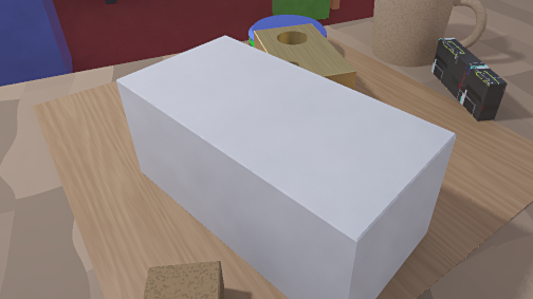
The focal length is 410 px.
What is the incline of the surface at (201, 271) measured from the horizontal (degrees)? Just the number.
0
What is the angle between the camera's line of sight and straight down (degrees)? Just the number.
50
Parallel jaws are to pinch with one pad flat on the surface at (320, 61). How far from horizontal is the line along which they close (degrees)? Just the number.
90
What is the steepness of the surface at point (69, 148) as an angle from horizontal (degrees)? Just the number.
0
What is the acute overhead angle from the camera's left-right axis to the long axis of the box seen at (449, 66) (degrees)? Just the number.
83
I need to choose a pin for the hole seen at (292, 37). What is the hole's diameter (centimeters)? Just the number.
2.9
